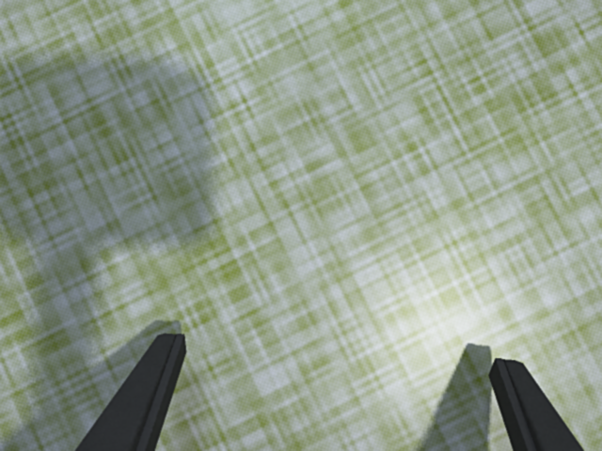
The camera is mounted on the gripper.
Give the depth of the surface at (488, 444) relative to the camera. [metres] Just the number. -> 0.137
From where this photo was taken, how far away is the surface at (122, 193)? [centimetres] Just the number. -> 14.3
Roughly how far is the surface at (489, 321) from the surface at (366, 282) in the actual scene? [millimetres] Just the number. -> 36
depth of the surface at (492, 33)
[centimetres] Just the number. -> 14.5
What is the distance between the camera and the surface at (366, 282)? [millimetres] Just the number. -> 141
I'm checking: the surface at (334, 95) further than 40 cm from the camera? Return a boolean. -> False
